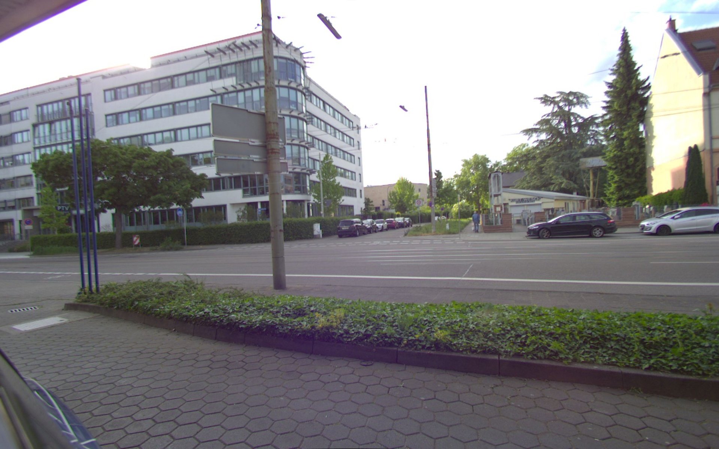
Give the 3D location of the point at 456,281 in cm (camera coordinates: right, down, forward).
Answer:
(273, 150, 994)

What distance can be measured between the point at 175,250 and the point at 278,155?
24.9 meters

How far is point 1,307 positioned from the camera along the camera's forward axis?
9.17 meters

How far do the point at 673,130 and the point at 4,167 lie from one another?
267ft

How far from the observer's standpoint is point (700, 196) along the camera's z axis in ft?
85.7

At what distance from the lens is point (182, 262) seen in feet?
64.4

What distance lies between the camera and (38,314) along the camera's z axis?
7694 mm

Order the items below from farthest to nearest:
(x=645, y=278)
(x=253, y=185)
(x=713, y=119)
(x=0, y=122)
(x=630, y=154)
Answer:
(x=0, y=122)
(x=253, y=185)
(x=630, y=154)
(x=713, y=119)
(x=645, y=278)

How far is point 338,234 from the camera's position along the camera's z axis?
33768 millimetres

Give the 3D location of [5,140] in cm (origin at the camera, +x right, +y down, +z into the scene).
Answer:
(-5120, -1180, 5493)

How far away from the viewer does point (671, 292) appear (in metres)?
7.62

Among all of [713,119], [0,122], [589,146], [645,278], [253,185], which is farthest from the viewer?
[589,146]

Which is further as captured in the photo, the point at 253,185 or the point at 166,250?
the point at 253,185

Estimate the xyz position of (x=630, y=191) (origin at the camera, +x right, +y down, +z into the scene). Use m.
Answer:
(28.52, -3.21, 38.54)

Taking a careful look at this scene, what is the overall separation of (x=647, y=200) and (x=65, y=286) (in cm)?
4292

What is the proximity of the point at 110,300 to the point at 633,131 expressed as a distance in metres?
45.4

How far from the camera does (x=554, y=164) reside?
6757cm

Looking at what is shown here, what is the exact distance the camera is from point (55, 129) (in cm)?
5049

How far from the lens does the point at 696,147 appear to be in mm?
26441

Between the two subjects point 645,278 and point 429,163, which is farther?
point 429,163

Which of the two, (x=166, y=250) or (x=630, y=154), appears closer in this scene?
(x=166, y=250)

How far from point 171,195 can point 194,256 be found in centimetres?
922

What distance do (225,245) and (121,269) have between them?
15.2 metres
